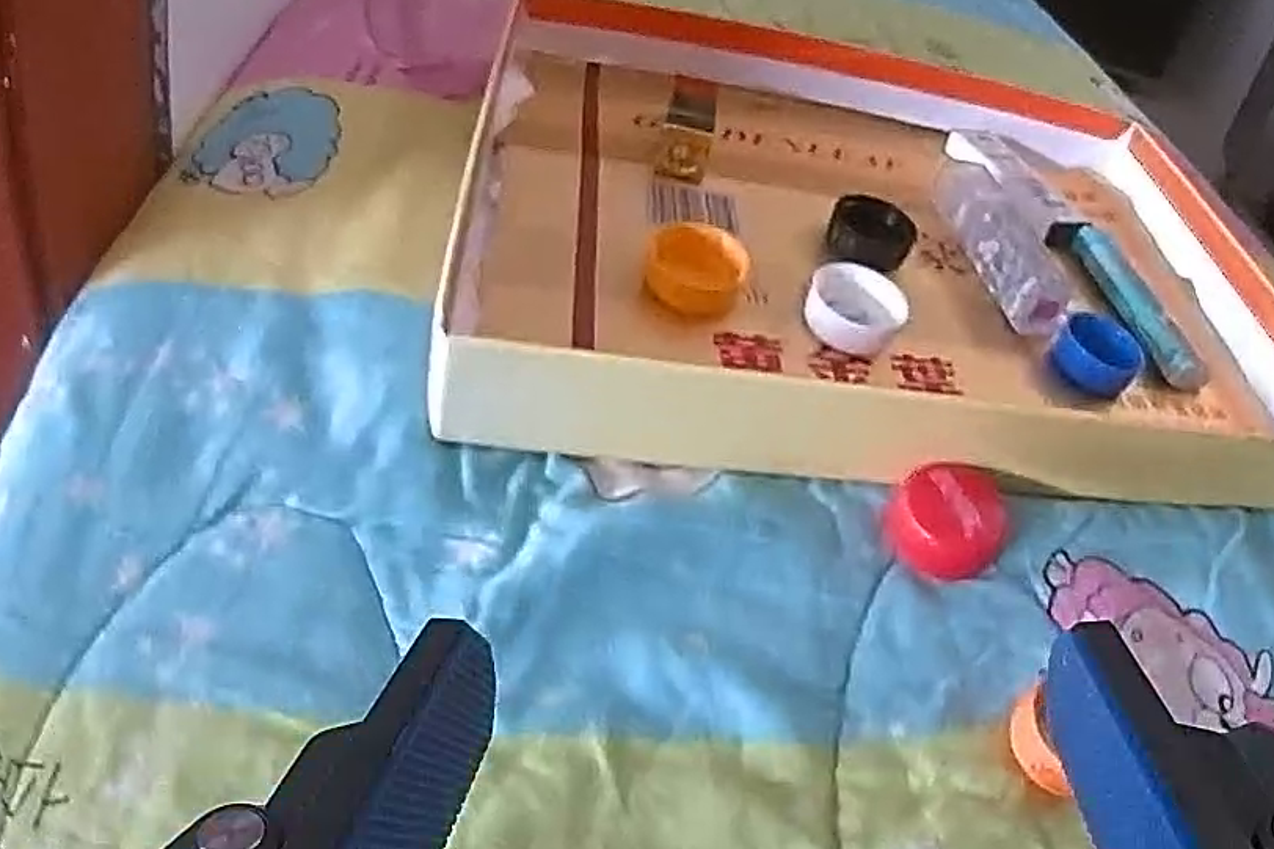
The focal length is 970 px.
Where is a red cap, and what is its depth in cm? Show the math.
Pixel: (948, 518)
Endpoints: (884, 521), (1008, 521)
Size in pixels = 1008 − 884 = 124 px
Actual size ≈ 3.2 cm
Distance = focal length × actual size ÷ size in pixels = 970 × 3.2 ÷ 124 = 25.0 cm
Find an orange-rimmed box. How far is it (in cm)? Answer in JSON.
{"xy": [564, 113], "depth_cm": 34.9}
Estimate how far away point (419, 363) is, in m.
0.240
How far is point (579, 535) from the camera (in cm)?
21.5
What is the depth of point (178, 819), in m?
0.137
